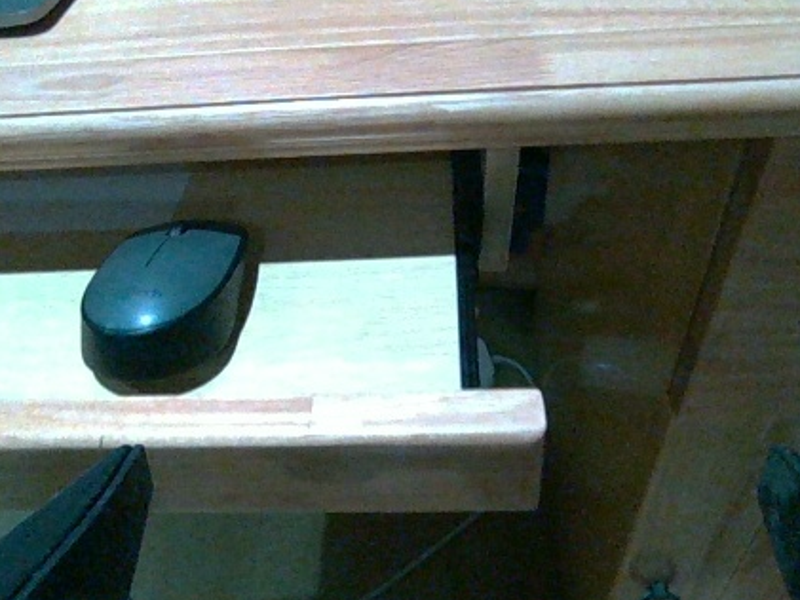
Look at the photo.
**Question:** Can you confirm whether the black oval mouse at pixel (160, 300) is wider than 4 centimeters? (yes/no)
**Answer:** Yes.

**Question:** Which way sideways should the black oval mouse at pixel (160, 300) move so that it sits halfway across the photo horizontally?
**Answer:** Right.

